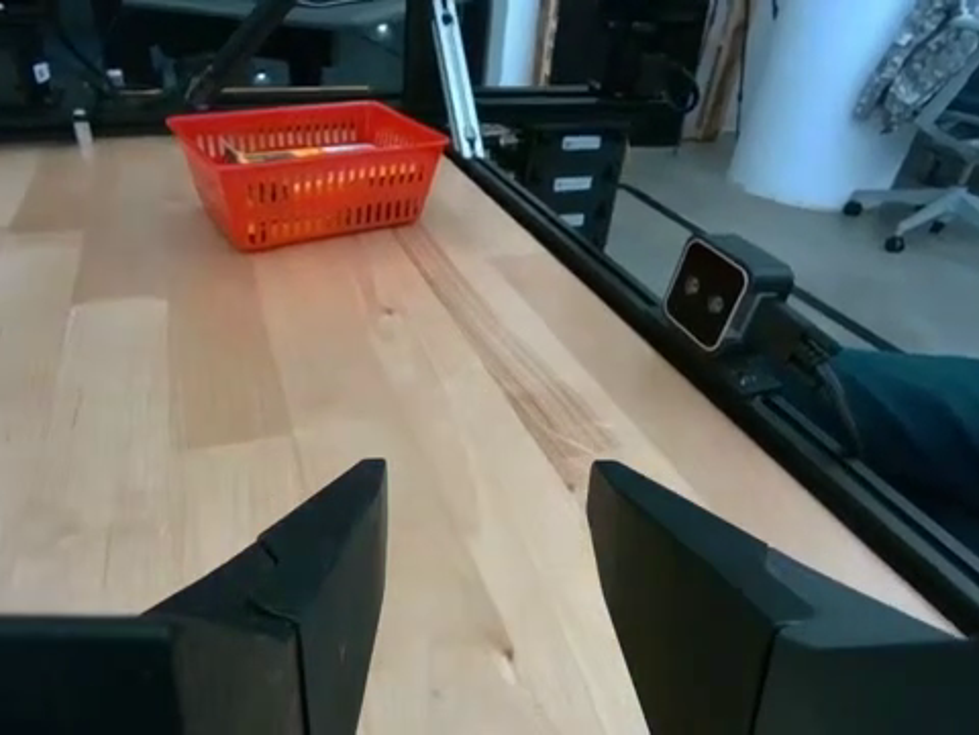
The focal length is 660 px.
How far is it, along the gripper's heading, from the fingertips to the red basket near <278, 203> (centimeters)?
Estimated 36.2 centimeters.
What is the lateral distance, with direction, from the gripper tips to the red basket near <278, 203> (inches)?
Something like 4.3 inches left.
